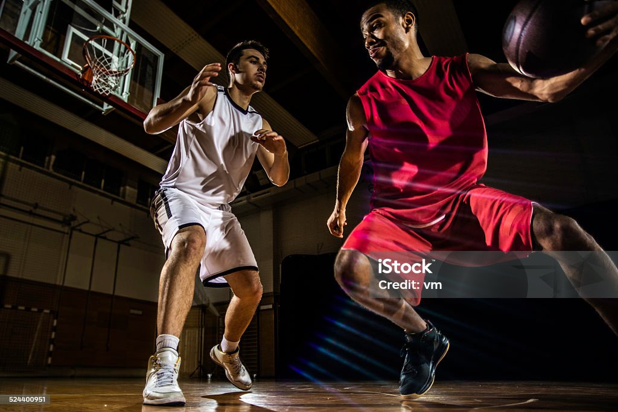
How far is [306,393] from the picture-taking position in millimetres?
1959

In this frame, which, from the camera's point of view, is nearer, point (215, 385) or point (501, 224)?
point (501, 224)

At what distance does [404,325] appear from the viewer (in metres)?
1.60

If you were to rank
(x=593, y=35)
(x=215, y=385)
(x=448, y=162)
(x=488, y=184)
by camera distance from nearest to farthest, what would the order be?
(x=593, y=35) < (x=448, y=162) < (x=215, y=385) < (x=488, y=184)

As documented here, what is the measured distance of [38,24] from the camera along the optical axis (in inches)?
146

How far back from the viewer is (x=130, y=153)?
739 cm

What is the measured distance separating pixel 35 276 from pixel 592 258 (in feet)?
24.7

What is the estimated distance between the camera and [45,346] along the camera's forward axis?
645cm

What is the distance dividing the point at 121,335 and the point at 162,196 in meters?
7.10

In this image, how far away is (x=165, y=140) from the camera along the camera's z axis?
7.33m

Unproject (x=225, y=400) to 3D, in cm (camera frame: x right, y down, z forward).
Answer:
(-30, 70, 148)

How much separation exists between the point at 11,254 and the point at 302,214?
4.70 meters

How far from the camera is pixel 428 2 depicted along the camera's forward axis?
4379 mm

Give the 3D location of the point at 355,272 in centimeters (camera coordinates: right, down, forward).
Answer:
(17, 24, 149)

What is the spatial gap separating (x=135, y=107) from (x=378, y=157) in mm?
3192

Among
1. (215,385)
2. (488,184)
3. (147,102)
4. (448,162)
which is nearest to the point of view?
(448,162)

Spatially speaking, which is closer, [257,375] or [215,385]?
[215,385]

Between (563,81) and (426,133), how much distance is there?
545mm

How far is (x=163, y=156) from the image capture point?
7.97 metres

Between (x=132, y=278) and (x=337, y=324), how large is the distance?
15.4ft

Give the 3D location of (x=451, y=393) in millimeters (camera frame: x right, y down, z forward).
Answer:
(629, 831, 1813)

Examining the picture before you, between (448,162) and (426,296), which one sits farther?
(426,296)

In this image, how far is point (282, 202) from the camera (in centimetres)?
808
